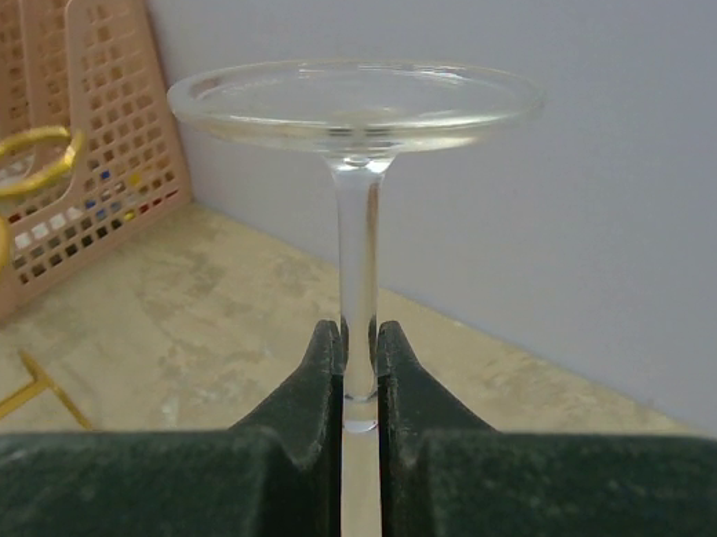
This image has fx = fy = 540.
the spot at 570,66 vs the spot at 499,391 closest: The spot at 570,66.
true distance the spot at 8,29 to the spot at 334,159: 71 cm.
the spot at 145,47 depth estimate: 61 cm.
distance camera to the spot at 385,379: 10 cm.
